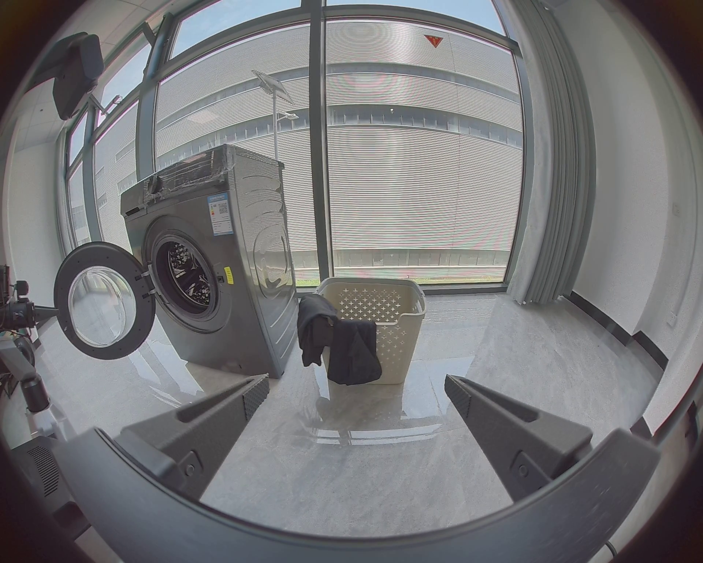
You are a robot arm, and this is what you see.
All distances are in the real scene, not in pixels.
- Point (382, 411) and point (308, 429): distance? Tell me briefly.
- Straight-line distance, point (382, 411) to point (308, 429): 10.3 inches.
- which one closer to camera, point (308, 429) or point (434, 308)? Use a full sentence.
- Looking at point (308, 429) and point (434, 308), the camera sits closer to point (308, 429).
- I'd like to know the distance between point (434, 308) and point (387, 328). Use a full sentence.
- Point (387, 328) lies at a distance from point (434, 308) of about 30.3 inches.
- Estimate how far from the lens point (382, 411) is. Use a full sentence.
- The depth of point (382, 411) is 23.1 inches.
- Would you say point (221, 359) or point (447, 214) is farther from the camera? Use a full sentence.
- In this photo, of point (221, 359) and point (447, 214), the more distant one is point (447, 214).
- how far between point (221, 359) and point (447, 214)
Use a full sentence.
- Measured point to point, point (221, 359) and point (447, 214) are 60.3 inches apart.
- How far off is point (387, 328) from whoever took this picture? Use a full sentence.
- In this image, the depth of point (387, 328) is roughly 21.9 inches.
- What distance is point (293, 406) from the camera at? Use a full sentence.
- Along the camera's viewing axis, point (293, 406) is 23.7 inches out.
